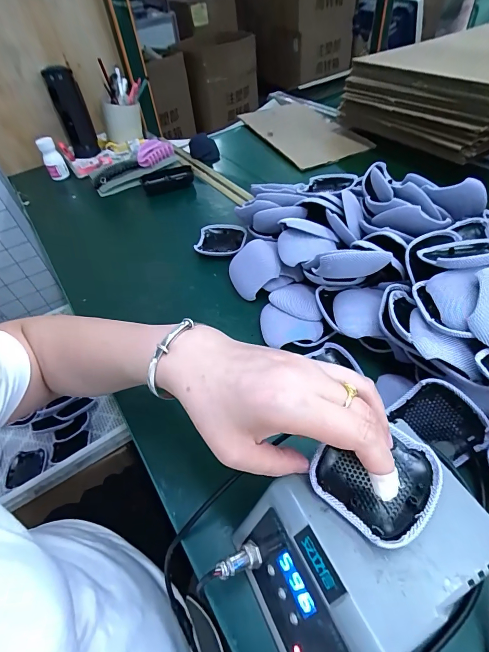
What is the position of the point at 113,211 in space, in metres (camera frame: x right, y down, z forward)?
(-0.290, -0.253, 0.766)

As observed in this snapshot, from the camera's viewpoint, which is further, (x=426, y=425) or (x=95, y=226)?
(x=95, y=226)

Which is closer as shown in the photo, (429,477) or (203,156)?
(429,477)

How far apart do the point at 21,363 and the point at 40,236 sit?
724 millimetres

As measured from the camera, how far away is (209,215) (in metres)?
0.657

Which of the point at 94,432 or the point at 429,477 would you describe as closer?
the point at 429,477

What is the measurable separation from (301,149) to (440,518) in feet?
2.948

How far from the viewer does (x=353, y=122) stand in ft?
2.743

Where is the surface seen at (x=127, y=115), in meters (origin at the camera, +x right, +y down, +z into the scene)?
(-0.276, -0.497, 0.816)

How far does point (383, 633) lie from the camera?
0.194 meters

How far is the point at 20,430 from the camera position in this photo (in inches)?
29.52

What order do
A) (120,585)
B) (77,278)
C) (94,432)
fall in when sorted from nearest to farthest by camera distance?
(120,585)
(94,432)
(77,278)

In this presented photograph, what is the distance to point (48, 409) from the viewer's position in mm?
735

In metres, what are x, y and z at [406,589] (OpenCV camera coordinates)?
(0.097, 0.158, 0.207)

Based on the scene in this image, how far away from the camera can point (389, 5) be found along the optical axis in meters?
1.089

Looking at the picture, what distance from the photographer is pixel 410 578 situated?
211 millimetres

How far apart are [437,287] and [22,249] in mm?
1009

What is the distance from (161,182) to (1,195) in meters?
0.423

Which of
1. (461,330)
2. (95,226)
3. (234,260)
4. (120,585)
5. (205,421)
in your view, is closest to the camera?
(205,421)

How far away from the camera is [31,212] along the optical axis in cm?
85.1

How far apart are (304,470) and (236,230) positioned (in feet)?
1.436

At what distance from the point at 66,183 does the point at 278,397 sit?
2.717ft

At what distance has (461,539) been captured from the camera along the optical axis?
0.227m
